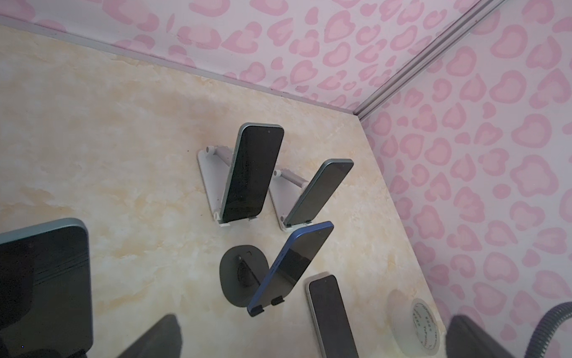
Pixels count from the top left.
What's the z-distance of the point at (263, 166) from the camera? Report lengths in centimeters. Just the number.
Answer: 41.4
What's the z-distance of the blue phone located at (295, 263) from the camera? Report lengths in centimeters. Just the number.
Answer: 35.0
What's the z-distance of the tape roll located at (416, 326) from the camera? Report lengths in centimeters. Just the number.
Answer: 56.1
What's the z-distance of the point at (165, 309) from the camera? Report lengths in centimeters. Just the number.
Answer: 35.8
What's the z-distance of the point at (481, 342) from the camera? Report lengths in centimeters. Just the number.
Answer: 7.5
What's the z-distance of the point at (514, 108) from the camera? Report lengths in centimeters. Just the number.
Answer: 58.4
